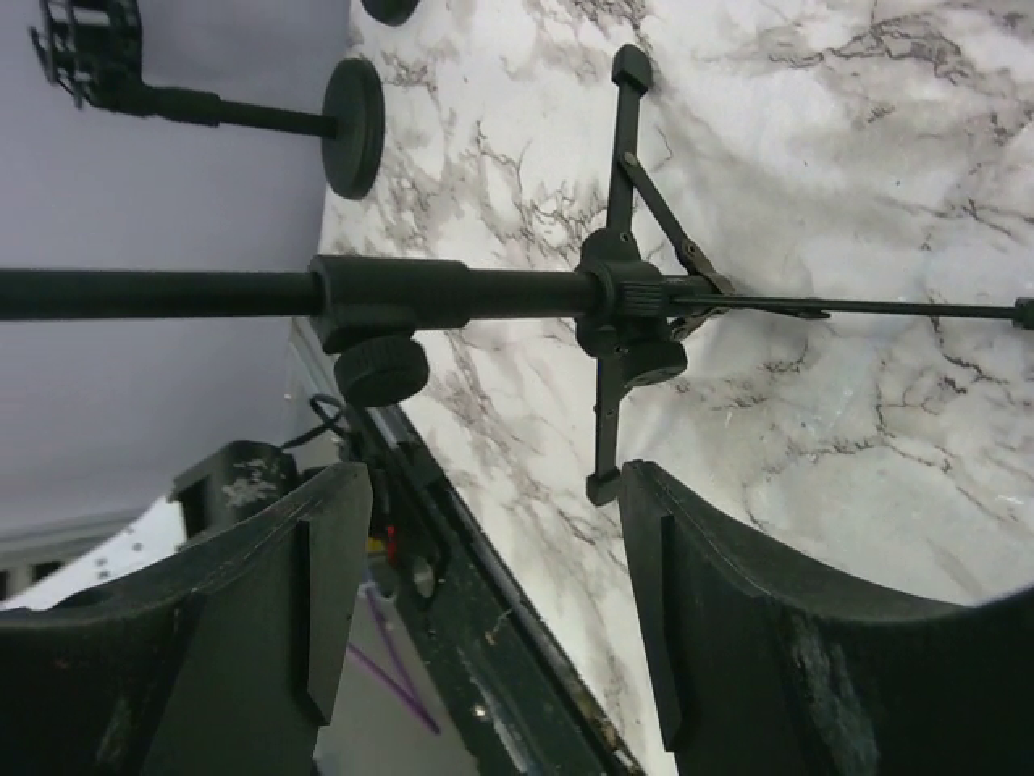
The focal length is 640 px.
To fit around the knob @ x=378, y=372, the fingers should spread 0.021 m.
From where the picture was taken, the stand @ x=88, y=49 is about 0.417 m away.
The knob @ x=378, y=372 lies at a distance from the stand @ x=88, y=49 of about 0.432 m.
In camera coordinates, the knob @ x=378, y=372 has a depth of 0.148 m.
